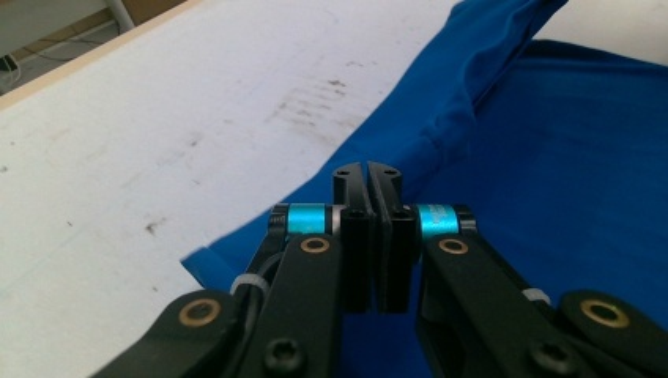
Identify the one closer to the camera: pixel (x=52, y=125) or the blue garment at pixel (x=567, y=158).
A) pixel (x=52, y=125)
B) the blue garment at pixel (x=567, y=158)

B) the blue garment at pixel (x=567, y=158)

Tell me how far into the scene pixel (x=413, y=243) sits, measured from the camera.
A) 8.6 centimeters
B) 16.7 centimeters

A) 8.6 centimeters

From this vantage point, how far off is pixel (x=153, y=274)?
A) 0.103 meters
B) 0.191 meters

B) 0.191 meters

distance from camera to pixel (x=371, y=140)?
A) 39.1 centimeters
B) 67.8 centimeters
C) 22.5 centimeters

C) 22.5 centimeters

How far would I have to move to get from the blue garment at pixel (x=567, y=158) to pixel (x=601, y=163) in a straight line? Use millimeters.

18 millimeters

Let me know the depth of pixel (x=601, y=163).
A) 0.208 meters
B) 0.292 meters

A) 0.208 meters

